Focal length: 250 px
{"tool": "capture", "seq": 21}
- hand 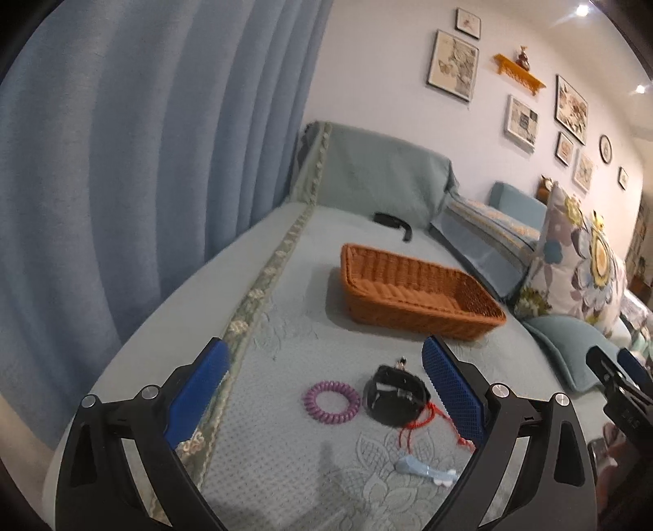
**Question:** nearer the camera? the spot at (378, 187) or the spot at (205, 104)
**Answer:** the spot at (205, 104)

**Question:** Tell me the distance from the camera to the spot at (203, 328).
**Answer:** 29.4 centimeters

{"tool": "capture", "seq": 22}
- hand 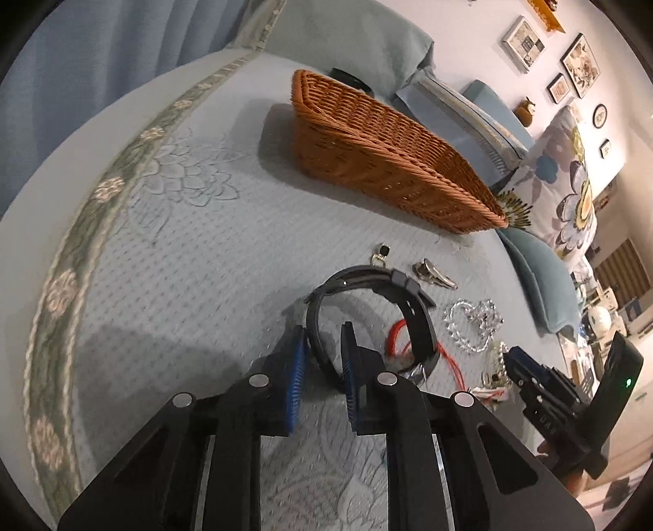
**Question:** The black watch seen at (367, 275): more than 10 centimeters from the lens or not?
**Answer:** yes

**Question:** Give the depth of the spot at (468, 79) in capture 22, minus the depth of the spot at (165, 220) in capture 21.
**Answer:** 55.6 centimeters

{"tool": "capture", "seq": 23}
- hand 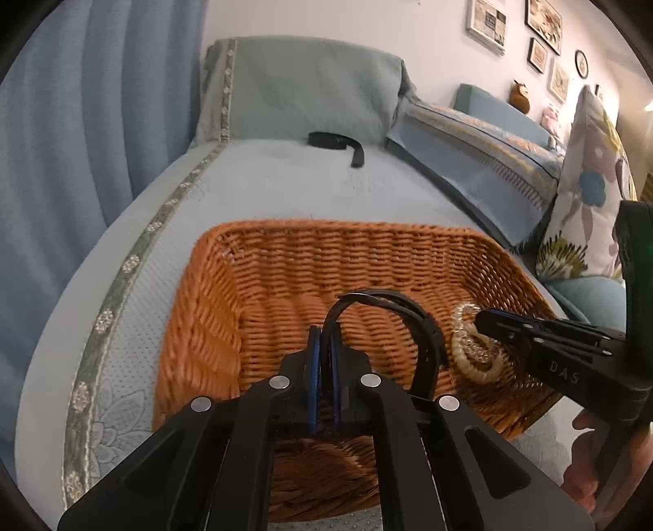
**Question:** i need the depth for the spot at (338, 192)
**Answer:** 42.9 centimeters

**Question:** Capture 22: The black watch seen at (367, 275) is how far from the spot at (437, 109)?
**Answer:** 89.2 centimeters

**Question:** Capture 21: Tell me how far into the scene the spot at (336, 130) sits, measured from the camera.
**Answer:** 115.3 centimeters

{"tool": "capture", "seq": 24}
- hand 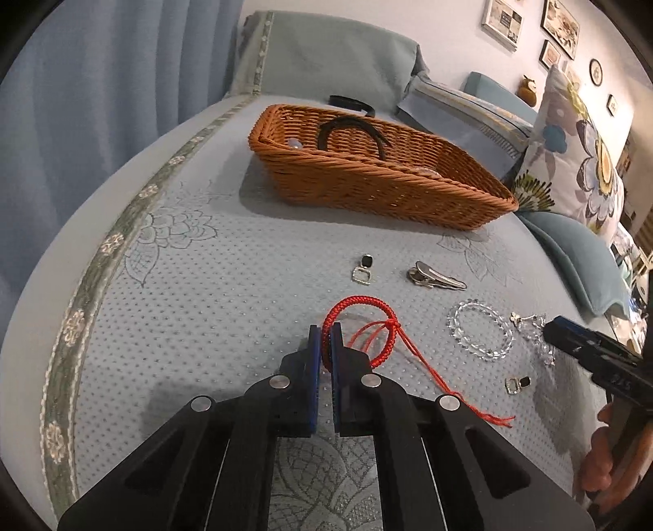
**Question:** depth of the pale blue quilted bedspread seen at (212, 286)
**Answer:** 15.0 centimeters

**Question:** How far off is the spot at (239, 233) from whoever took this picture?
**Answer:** 18.8 centimeters

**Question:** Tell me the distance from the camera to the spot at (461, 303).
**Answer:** 17.8 centimeters

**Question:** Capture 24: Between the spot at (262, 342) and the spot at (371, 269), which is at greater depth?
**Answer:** the spot at (371, 269)

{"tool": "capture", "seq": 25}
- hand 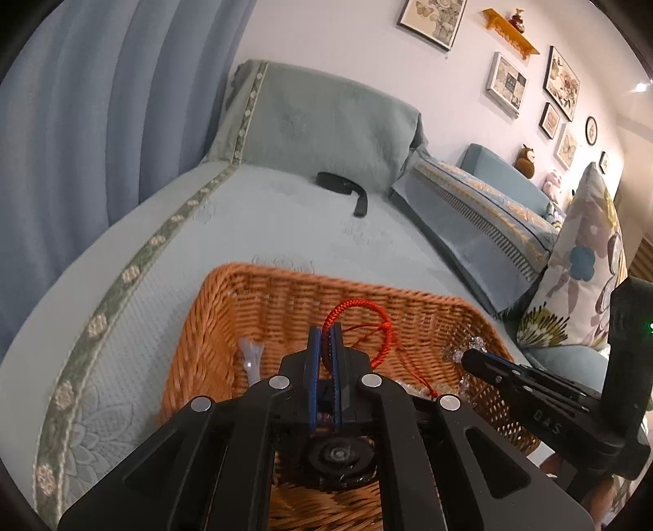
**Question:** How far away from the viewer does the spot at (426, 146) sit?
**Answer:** 102.0 centimeters

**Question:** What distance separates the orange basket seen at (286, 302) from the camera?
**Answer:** 21.4 centimeters

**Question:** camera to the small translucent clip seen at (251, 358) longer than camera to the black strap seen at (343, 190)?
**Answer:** no

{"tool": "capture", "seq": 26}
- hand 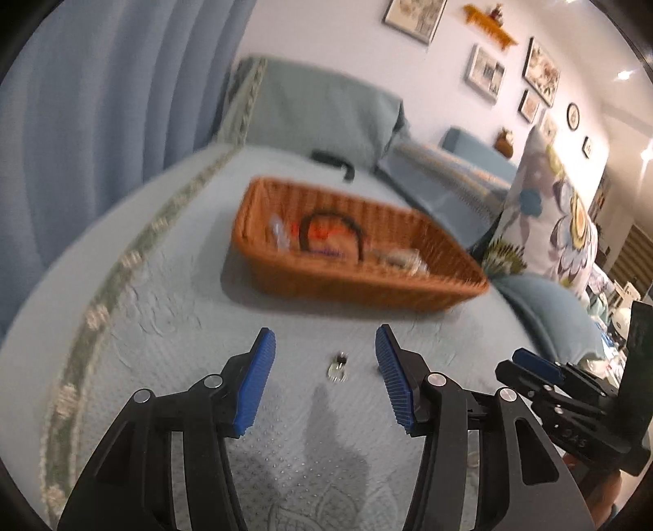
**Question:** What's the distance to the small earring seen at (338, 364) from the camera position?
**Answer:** 19.2 centimeters

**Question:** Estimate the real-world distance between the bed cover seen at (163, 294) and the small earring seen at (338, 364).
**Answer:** 16.6 centimeters

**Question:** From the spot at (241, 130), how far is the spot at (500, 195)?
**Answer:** 98.8 centimeters

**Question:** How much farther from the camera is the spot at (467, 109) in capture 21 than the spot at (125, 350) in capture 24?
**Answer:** 101.8 centimeters

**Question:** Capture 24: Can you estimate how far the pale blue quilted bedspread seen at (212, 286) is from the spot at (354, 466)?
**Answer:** 13.3 centimeters

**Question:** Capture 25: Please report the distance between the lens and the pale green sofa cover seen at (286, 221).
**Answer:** 47.2 centimeters

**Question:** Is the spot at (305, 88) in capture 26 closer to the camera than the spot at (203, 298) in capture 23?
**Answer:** no

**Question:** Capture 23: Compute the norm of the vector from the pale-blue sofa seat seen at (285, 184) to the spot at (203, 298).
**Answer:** 34.9 centimeters

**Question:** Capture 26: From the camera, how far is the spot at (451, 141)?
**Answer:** 120.5 centimeters

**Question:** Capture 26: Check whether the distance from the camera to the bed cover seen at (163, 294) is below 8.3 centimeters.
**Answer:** no

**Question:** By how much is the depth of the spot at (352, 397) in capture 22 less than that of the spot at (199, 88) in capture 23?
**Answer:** 63.8 centimeters

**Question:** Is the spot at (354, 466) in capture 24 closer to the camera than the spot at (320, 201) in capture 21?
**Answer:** yes

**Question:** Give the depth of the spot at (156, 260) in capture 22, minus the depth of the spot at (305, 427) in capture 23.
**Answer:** 5.2 centimeters

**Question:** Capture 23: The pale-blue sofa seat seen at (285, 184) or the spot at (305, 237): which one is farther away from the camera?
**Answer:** the pale-blue sofa seat seen at (285, 184)

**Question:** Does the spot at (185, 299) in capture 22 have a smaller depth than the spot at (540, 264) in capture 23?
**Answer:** yes

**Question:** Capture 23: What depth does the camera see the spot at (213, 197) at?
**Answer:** 37.7 centimeters

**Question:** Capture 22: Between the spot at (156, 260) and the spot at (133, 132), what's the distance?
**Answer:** 16.4 centimeters

